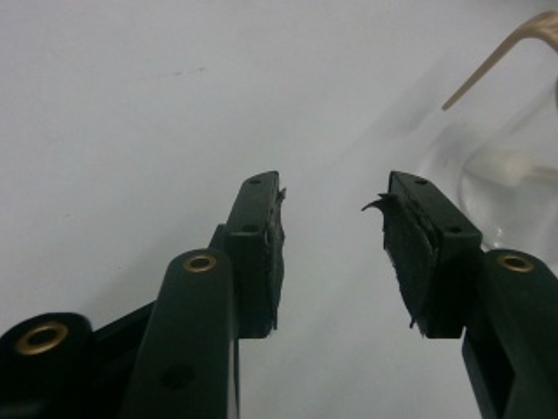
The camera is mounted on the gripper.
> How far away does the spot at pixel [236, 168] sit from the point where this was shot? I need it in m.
0.200 meters
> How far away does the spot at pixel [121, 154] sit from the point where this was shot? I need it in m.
0.194 meters
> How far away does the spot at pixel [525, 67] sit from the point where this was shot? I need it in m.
0.277 meters
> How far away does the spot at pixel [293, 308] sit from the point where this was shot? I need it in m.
0.173 meters
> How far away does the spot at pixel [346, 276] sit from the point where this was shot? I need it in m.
0.183 meters
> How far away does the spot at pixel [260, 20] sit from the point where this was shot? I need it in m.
0.250 meters
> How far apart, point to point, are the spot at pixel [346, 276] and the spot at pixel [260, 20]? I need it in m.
0.177 meters
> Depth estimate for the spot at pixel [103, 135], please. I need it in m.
0.197 meters
